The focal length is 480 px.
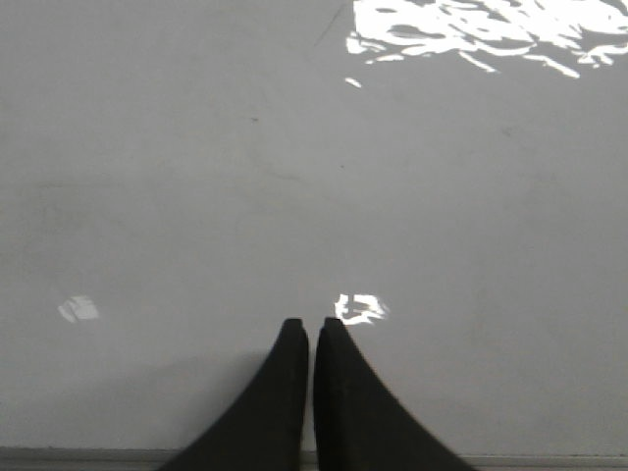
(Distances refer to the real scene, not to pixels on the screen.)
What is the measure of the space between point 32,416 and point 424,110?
152mm

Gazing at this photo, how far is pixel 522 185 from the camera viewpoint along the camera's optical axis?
0.516 feet

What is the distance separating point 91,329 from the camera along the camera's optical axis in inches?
5.83

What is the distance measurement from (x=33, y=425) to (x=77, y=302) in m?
0.036

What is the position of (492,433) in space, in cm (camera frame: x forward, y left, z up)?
(14.8, -5.4, -6.6)

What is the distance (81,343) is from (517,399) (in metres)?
0.134

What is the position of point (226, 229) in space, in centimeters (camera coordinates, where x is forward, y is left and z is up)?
(15.4, 2.8, -0.4)

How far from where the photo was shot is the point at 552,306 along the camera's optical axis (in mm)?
154

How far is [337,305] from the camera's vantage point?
0.502 feet

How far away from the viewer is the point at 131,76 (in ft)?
0.521

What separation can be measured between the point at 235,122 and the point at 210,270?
0.049 m

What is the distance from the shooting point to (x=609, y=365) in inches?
5.99

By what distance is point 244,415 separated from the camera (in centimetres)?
7.4

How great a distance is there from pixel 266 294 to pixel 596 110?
0.122m

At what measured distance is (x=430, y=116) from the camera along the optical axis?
0.523ft

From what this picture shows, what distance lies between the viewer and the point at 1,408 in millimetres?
143

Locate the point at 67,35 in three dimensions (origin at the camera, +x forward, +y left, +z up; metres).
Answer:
(0.158, 0.080, 0.058)

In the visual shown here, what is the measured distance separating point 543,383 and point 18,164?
0.178 metres
